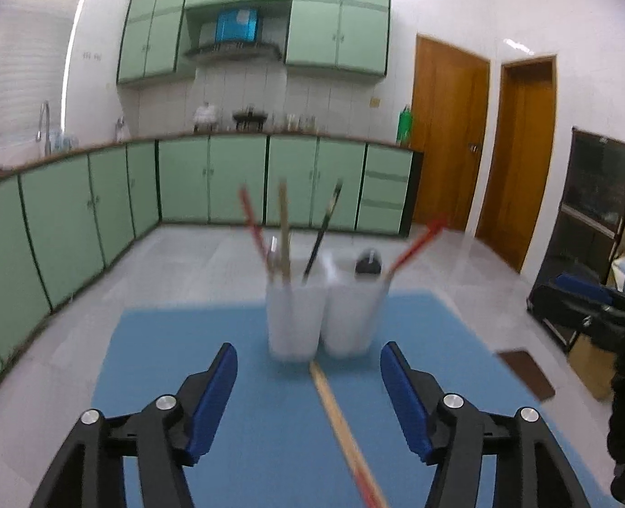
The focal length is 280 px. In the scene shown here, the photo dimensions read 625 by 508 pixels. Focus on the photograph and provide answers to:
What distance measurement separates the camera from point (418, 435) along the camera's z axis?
66mm

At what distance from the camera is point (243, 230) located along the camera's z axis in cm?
216.2

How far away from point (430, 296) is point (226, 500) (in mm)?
497

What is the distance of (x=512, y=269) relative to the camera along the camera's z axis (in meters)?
2.04

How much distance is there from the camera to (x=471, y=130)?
236.0 centimetres

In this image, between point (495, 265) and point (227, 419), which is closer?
point (227, 419)

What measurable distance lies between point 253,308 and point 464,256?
86.75 inches

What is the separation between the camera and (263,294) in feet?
4.72

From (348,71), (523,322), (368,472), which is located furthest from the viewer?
(348,71)

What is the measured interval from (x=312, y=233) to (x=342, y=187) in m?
0.44

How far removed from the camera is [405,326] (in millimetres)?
431

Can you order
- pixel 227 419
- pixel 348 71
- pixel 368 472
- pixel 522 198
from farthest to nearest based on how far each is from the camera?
pixel 522 198, pixel 348 71, pixel 227 419, pixel 368 472

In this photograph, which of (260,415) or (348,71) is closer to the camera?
(260,415)

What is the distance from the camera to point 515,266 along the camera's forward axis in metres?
2.05

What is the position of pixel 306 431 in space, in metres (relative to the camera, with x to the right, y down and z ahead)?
(-0.006, 0.185, 0.249)

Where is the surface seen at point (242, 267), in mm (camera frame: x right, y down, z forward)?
(-417, 79, 1630)

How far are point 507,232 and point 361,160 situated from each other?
167.1 cm

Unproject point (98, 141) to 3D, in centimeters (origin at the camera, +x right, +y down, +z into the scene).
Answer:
(-174.5, -96.6, 165.8)

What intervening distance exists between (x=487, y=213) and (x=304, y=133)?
2.08 metres

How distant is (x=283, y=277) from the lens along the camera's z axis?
288 mm

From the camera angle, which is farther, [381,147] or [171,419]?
[381,147]

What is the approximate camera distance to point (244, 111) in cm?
203.2

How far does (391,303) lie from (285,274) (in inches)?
10.96
